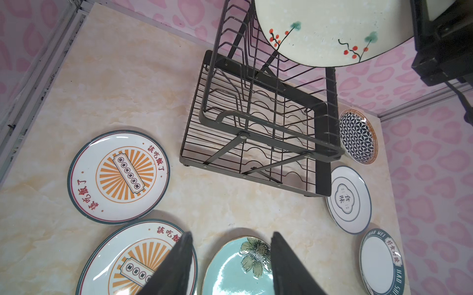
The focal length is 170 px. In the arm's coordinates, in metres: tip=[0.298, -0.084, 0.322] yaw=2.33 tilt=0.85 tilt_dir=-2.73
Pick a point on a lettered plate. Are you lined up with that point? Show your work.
Lettered plate: pixel (119, 170)
Spot straight below the gripper: (180, 213)
Gap right in the picture: about -0.132 m
Gap up in the picture: about 0.083 m
Picture right, in the arm's axes = (cos(yaw), sin(yaw)) = (cos(2.33), sin(2.33)) = (-0.688, 0.725)
Picture up, in the arm's axes = (-sin(yaw), cos(yaw)) = (-0.725, -0.688)
Move = gap right * picture right + gap up * picture up = -0.132 * (-0.688, 0.725) + 0.083 * (-0.725, -0.688) = (0.031, -0.153) m
New position = tip + move = (0.298, -0.084) + (0.031, -0.153) = (0.329, -0.237) m
Distance to move = sqrt(0.031^2 + (-0.153)^2) = 0.156 m
Lined up (within 0.02 m)? 0.156 >= 0.02, so no
